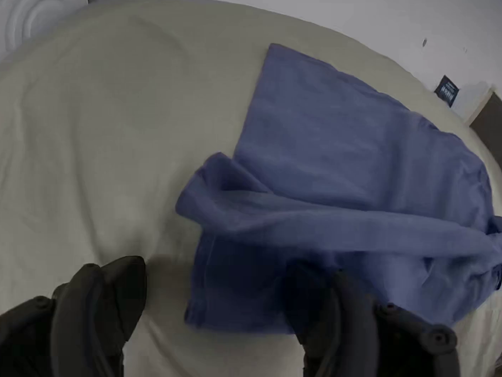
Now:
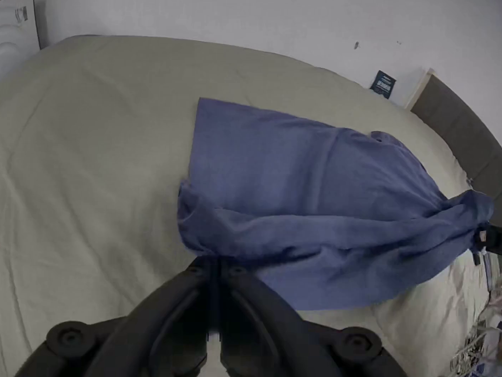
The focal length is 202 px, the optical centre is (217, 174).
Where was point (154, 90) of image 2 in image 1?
[210, 36]
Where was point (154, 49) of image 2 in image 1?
[211, 8]
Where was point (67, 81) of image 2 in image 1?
[110, 25]
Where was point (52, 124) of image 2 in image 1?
[84, 59]
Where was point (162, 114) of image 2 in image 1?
[218, 57]
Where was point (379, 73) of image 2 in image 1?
[444, 78]
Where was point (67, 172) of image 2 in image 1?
[84, 104]
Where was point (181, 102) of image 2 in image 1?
[243, 49]
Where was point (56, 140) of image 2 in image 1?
[83, 73]
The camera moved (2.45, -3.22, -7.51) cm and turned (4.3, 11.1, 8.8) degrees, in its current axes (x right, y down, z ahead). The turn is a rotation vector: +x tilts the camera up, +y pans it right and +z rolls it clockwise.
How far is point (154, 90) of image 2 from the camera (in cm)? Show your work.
In image 1: (210, 36)
Lens distortion: too large to triangulate
Depth by eye ≈ 36.7 cm
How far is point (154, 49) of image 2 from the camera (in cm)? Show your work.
In image 1: (211, 8)
Lens distortion: too large to triangulate
Depth by eye ≈ 55.1 cm
